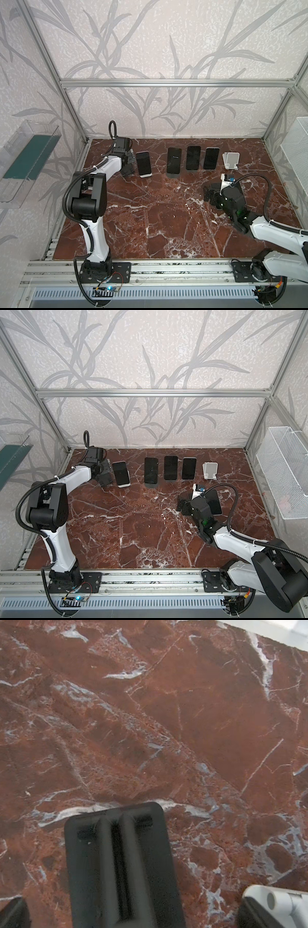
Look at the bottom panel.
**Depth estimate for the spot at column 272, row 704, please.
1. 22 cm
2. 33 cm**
1

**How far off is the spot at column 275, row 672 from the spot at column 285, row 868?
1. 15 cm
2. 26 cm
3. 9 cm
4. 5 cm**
1

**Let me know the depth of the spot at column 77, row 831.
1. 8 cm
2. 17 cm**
2

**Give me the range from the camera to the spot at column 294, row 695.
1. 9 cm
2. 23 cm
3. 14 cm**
2

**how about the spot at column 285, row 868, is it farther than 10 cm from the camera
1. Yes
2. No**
1

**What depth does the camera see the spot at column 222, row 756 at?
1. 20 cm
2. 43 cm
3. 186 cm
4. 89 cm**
1

